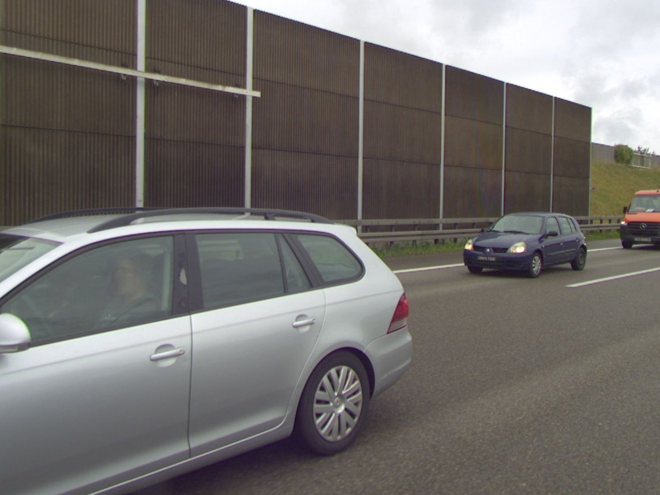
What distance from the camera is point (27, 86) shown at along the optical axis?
12087mm

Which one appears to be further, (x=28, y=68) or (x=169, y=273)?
(x=28, y=68)

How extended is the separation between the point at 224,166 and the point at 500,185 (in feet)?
50.4

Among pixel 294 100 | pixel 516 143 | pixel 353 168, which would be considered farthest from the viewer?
pixel 516 143

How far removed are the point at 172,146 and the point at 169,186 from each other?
1019mm

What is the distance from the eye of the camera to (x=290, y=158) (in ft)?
58.3

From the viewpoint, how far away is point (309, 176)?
1838 cm

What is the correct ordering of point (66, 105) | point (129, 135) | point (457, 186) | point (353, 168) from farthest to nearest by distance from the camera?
1. point (457, 186)
2. point (353, 168)
3. point (129, 135)
4. point (66, 105)

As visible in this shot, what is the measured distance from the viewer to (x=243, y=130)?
16407 millimetres

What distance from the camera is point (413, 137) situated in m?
22.1

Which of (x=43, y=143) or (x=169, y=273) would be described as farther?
(x=43, y=143)

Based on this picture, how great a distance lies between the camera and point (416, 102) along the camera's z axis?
22141 millimetres

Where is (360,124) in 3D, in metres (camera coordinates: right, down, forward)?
(1.05, -4.15, 19.99)

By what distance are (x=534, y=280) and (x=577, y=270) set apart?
7.67ft

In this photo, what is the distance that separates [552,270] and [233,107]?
9.31 meters

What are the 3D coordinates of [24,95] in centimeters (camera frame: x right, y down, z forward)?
(-681, -325, 1202)

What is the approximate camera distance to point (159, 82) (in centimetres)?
1453

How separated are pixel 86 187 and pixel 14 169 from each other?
5.42 ft

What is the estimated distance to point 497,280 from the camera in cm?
1223

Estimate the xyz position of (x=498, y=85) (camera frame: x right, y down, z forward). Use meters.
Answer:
(7.58, -7.07, 26.32)

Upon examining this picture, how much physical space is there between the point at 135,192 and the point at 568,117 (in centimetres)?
2533

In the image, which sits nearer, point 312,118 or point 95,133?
point 95,133

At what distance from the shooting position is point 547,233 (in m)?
13.4
